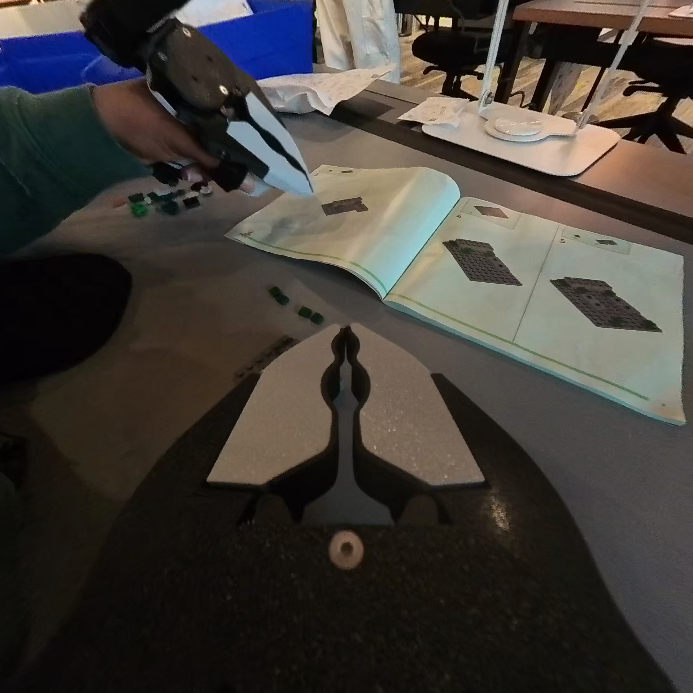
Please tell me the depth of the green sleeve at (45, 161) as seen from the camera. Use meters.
Approximately 0.238 metres
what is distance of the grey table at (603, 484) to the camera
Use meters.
Approximately 0.157 metres
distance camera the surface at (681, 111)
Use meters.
Approximately 2.021 metres
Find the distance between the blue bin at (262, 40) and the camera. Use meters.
Approximately 0.507 metres
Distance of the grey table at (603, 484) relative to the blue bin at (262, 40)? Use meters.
Approximately 0.757 metres
